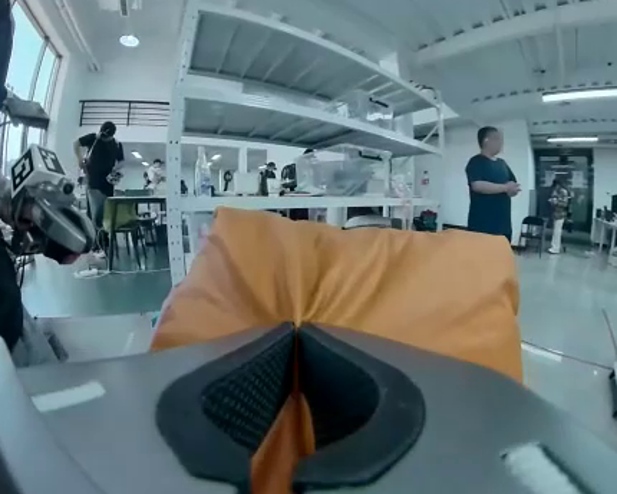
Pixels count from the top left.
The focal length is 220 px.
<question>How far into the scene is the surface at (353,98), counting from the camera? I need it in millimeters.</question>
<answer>1177 mm from the camera.</answer>
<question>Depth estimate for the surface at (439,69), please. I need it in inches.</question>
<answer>The depth is 86.6 in.</answer>
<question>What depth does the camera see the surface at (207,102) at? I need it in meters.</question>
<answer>About 0.672 m from the camera.</answer>
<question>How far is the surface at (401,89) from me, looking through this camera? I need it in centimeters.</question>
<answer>Its depth is about 126.8 cm.</answer>
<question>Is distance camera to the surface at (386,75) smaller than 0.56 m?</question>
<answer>No.</answer>
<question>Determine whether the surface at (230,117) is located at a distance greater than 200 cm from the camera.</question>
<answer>No.</answer>
